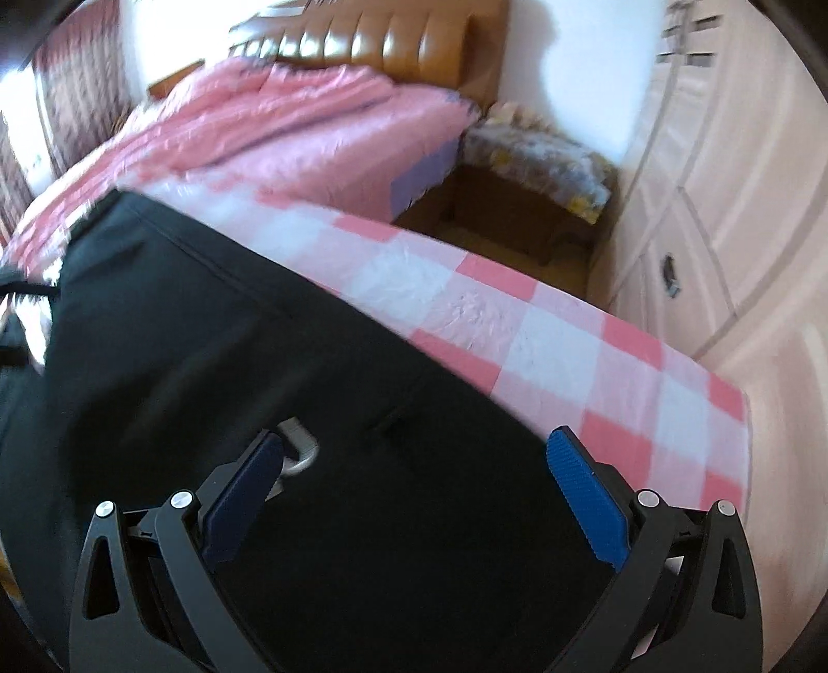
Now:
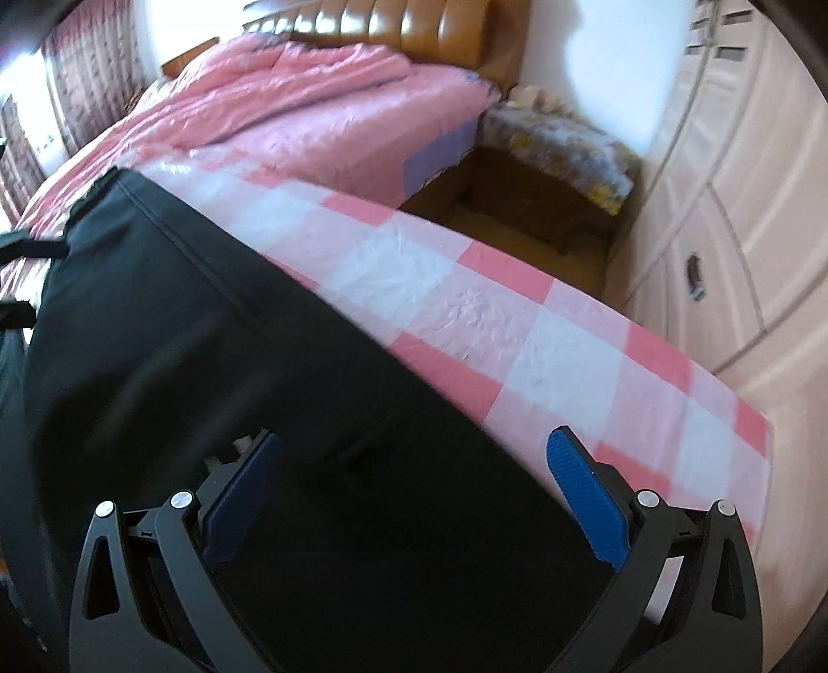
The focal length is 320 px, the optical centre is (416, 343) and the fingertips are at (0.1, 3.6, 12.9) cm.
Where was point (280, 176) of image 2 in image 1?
[283, 198]
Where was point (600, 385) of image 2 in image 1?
[582, 364]
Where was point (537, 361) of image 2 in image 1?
[529, 347]
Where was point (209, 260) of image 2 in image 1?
[237, 274]
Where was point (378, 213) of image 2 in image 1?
[383, 231]
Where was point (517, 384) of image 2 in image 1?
[514, 366]
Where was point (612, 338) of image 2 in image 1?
[590, 327]
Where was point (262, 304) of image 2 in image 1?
[295, 309]
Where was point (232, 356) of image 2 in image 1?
[270, 355]
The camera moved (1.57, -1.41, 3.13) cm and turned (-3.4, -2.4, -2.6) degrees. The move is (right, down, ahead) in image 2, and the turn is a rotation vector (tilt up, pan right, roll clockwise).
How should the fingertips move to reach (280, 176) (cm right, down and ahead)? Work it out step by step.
Same point in image 1: (283, 198)
Lens distortion: too large to triangulate
Depth by eye ≈ 23.8 cm
Right of the camera ≈ -12.1 cm
Down from the camera ≈ -14.9 cm
Offset = (right, down, depth) − fingertips = (-12.1, -14.9, 23.8) − (0.1, 3.6, 12.9) = (-12.2, -18.5, 10.9) cm
Would closing now pinch that exact spot? no
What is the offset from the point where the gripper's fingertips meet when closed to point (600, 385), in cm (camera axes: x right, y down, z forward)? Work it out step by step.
Same point in image 1: (582, 364)
Lens distortion: noticeable, but triangulation still works here
Without the rotation = (582, 364) rotated by (3.4, 2.4, 2.6) degrees = (598, 353)
Disparity in y = 353 − 385 = -32 px
Pixels from centre = 353 − 343 = 10 px
Depth = (focal length × move down − pixels from centre × move ahead) / disparity = (320 × (-1.41) − 10 × 3.13) / (-32) = (-451.2 − 31.3) / (-32) = -482.5 / (-32) = 15.1 cm
Right of the camera ≈ 9.9 cm
Down from the camera ≈ 2.3 cm
Offset = (right, down, depth) − fingertips = (9.9, 2.3, 15.1) − (0.1, 3.6, 12.9) = (9.8, -1.3, 2.2) cm
Would closing now pinch that exact spot? no
